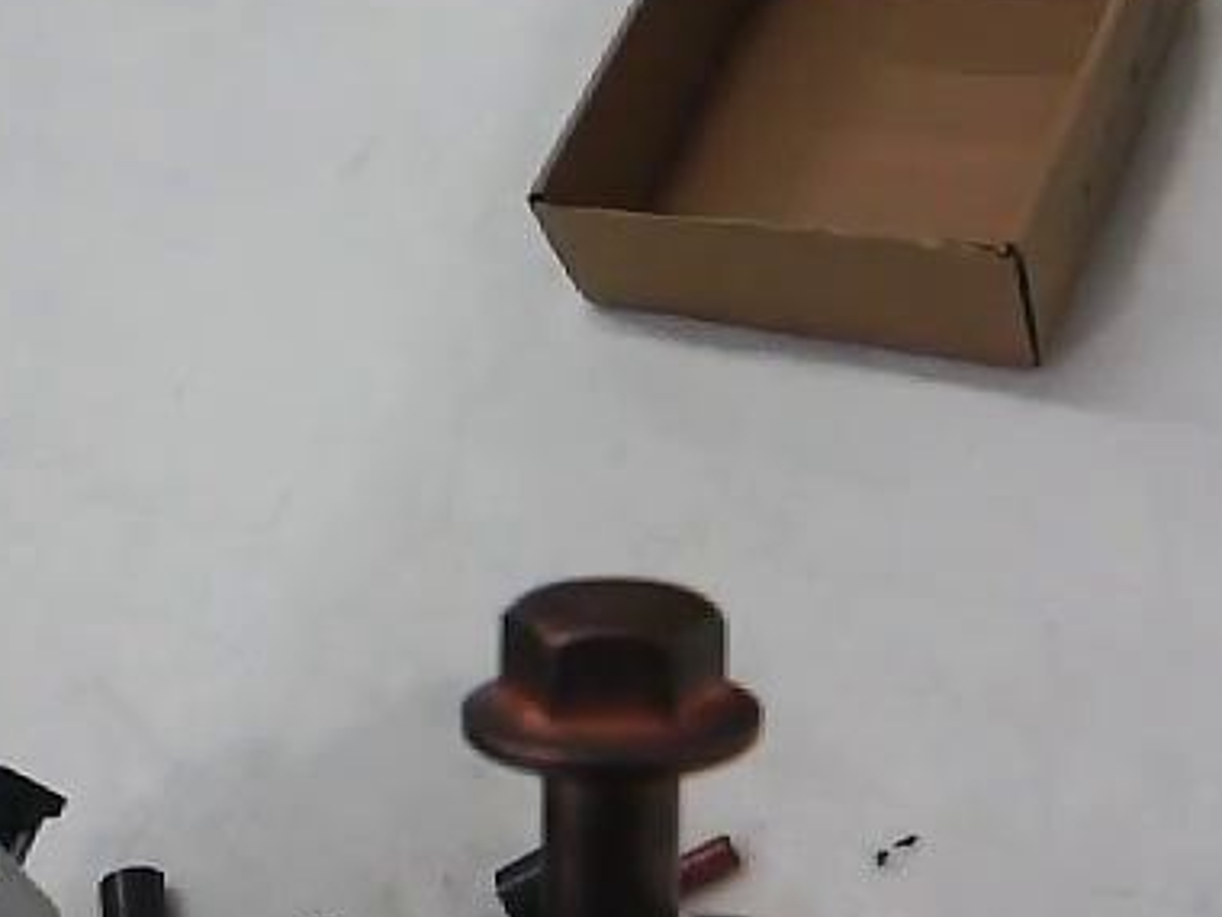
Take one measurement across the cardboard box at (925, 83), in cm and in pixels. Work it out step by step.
True size: about 15.7 cm
Edge pixels: (617, 37), (1139, 115)
Apparent size = sqrt((1139 - 617)^2 + (115 - 37)^2) = 528 px
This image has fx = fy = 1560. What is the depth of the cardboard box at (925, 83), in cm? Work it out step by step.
Depth = focal length * true size / apparent size = 1560 * 15.7 / 528 = 46.4 cm
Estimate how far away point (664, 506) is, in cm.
45.8
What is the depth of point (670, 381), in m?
0.480
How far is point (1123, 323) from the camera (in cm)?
43.8
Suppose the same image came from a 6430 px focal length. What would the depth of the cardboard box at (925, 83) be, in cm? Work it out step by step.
Depth = focal length * true size / apparent size = 6430 * 15.7 / 528 = 191.2 cm
